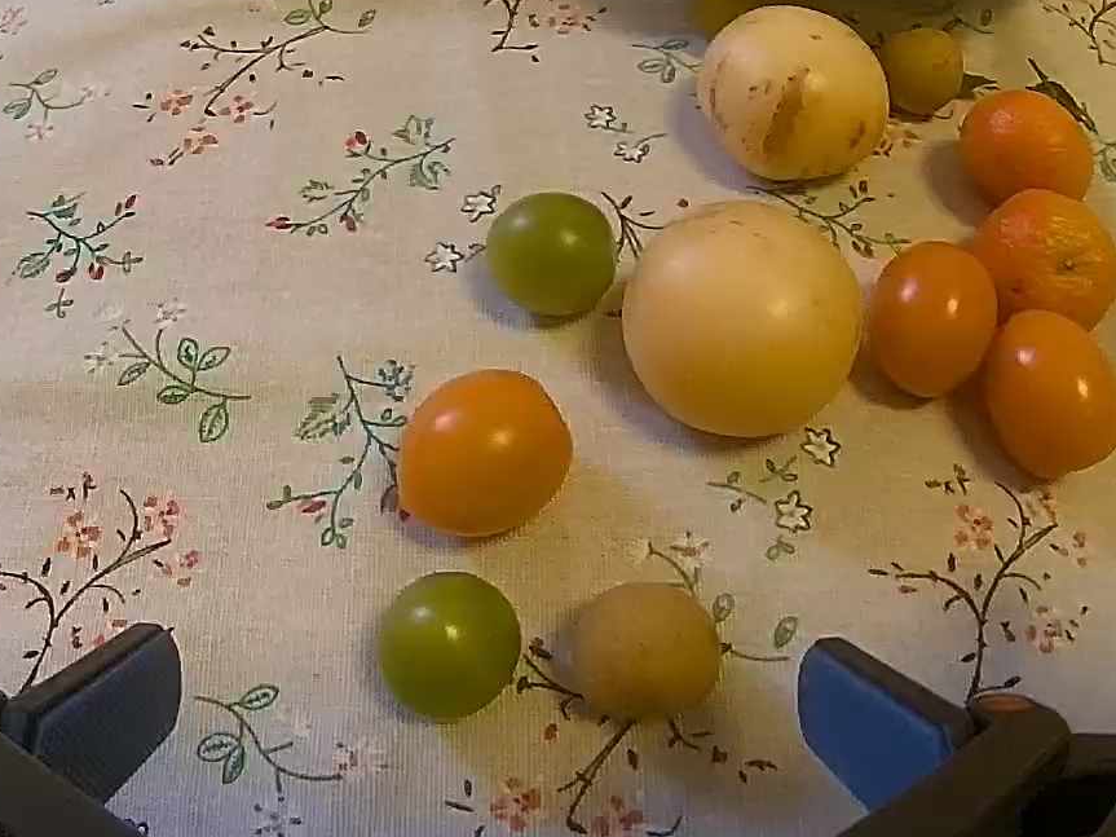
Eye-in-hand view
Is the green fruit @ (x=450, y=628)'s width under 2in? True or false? true
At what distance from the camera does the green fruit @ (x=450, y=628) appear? 7in
